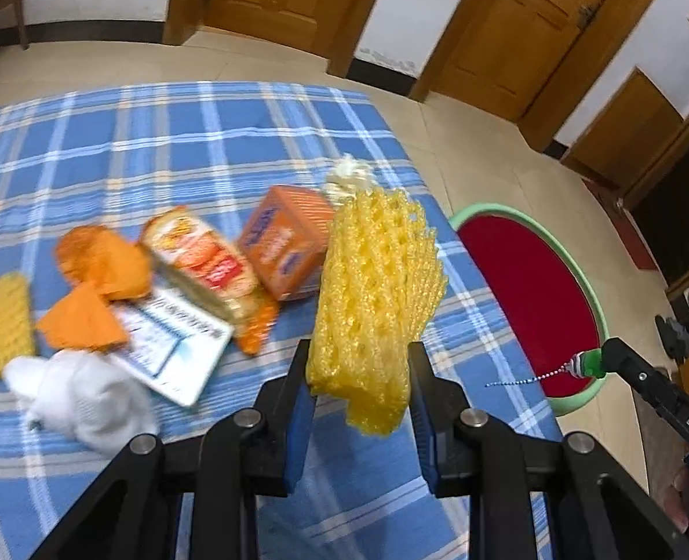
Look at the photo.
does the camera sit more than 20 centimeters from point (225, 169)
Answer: yes
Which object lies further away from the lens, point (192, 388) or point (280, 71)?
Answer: point (280, 71)
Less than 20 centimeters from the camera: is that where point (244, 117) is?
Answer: no
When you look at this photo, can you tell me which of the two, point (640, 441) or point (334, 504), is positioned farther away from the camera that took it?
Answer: point (640, 441)
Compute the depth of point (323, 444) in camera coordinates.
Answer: 17.7 centimeters
